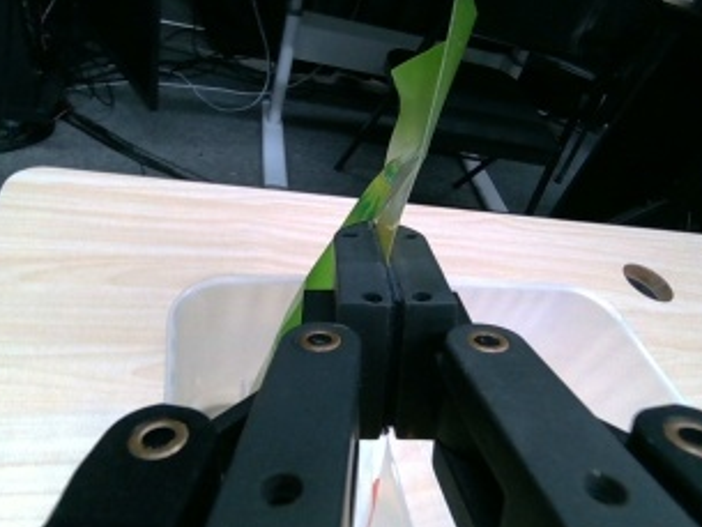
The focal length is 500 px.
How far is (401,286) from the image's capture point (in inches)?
3.57

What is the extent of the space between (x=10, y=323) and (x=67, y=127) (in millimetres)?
1374

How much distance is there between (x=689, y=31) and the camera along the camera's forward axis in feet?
3.457

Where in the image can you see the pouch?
[422, 104]

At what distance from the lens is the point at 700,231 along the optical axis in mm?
1362

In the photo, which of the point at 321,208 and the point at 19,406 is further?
the point at 321,208

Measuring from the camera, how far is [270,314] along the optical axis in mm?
239

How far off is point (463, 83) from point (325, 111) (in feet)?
2.394

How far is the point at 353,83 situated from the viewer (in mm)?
2053

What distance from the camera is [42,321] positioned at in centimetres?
28.2

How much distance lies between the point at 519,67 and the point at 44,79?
4.433 feet

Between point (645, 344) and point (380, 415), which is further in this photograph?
point (645, 344)

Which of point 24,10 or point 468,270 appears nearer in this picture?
point 468,270

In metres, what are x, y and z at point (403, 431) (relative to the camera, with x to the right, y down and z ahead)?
(0.010, 0.031, 0.091)

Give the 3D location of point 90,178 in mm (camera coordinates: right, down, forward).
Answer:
(-199, -65, 376)

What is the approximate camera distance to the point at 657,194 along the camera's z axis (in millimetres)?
1406

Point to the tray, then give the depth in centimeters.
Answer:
(199, 334), 22.9 centimeters

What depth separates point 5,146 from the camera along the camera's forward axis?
127.3cm

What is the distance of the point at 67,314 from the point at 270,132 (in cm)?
141.1
